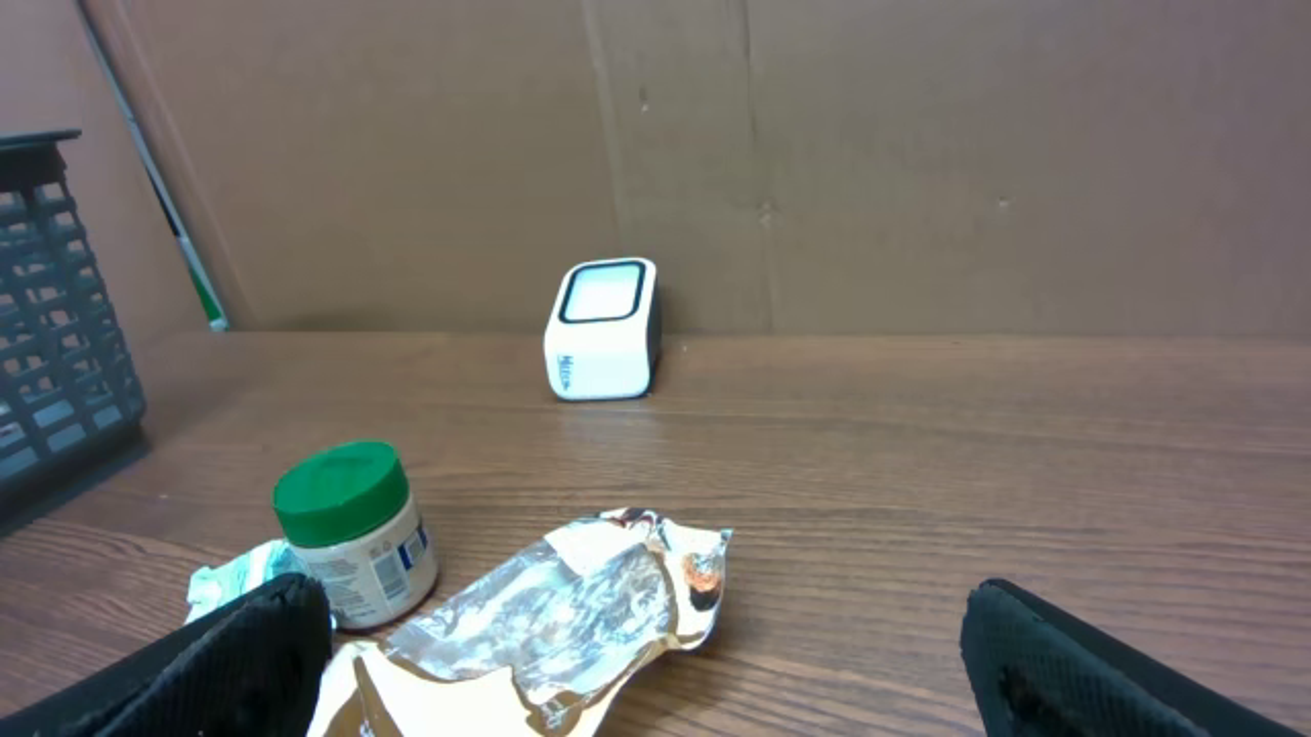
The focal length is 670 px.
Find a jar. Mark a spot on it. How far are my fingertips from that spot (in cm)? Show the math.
Where the fingertips would meet: pixel (648, 609), depth ≈ 9.5 cm
Jar: pixel (343, 502), depth ≈ 32.8 cm
Forward = object depth - fingertip depth = 32.8 - 9.5 = 23.3 cm
Right of the fingertips ≈ -15.1 cm
Down from the fingertips ≈ 3.3 cm
Total distance = sqrt(forward^2 + right^2 + down^2) = sqrt(23.3^2 + (-15.1)^2 + 3.3^2) = 28.0 cm
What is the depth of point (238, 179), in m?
0.854
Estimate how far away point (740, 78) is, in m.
0.558
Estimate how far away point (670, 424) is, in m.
0.518
